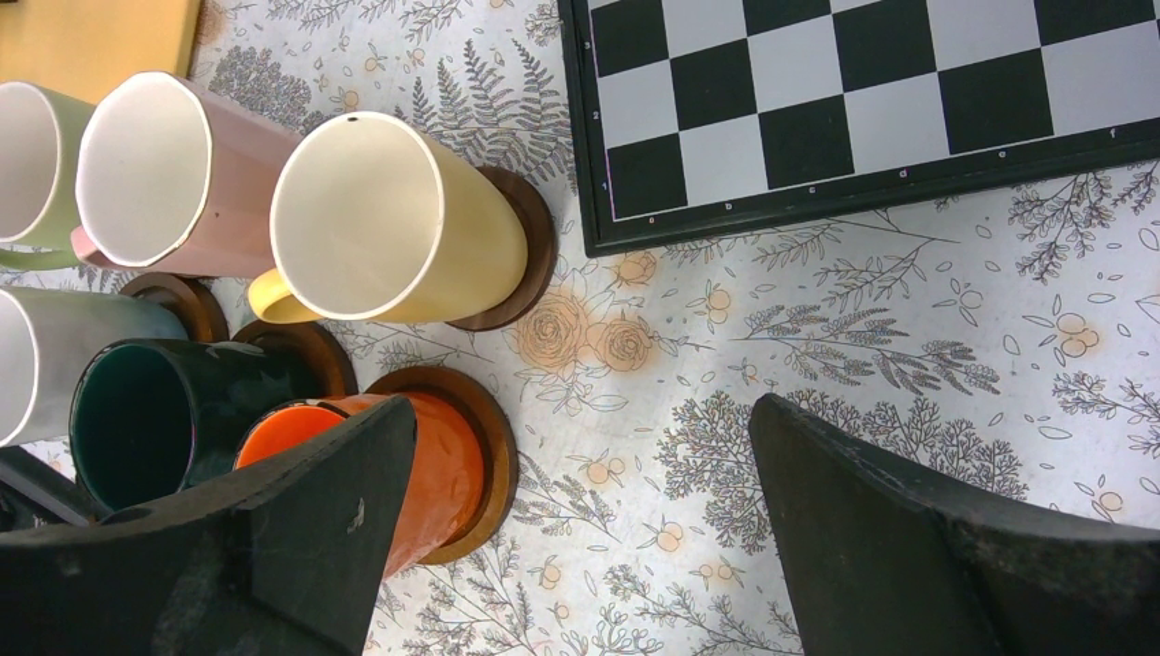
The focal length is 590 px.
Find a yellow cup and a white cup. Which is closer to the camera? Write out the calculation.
Yellow cup: pixel (397, 231), depth ~ 27.4 cm
White cup: pixel (58, 324), depth ~ 31.4 cm
Comparison: 27.4 < 31.4
Answer: yellow cup
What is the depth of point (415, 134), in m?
0.214
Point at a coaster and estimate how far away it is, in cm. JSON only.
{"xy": [437, 381], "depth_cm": 32.7}
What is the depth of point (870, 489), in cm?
8.7
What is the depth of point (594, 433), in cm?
30.5
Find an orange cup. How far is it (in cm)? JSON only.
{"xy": [445, 485], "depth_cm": 26.6}
